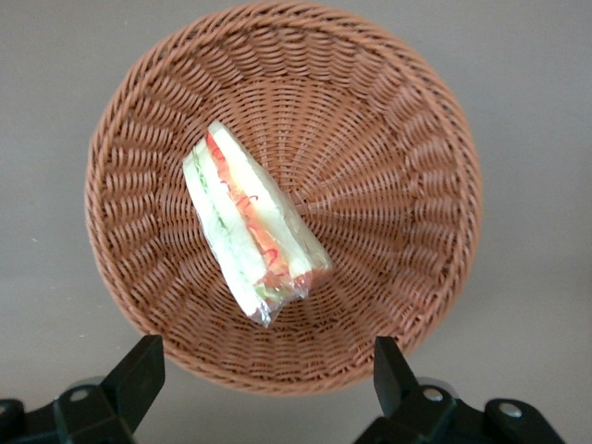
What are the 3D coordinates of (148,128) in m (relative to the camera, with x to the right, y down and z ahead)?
(-0.116, -0.076, 0.276)

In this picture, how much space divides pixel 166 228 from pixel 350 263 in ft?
0.53

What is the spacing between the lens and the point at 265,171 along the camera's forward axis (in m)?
0.24

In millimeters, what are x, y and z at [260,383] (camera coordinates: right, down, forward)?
(-31, 126, 287)

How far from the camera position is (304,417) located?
35.3cm

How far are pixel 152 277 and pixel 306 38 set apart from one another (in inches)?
8.75

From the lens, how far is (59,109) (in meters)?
0.31

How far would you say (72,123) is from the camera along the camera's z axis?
1.011 feet

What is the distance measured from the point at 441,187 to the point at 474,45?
4.97 inches

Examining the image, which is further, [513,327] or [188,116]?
[513,327]

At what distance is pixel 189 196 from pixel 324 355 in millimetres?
175

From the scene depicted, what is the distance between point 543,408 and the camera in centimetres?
34.8

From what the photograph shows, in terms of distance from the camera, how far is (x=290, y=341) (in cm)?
31.5

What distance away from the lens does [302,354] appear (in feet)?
1.00

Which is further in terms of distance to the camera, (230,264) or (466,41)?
(466,41)

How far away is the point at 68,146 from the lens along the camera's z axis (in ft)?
1.02

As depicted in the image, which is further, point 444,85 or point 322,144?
point 322,144

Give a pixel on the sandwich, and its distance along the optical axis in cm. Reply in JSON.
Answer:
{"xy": [252, 223], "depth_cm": 21.7}
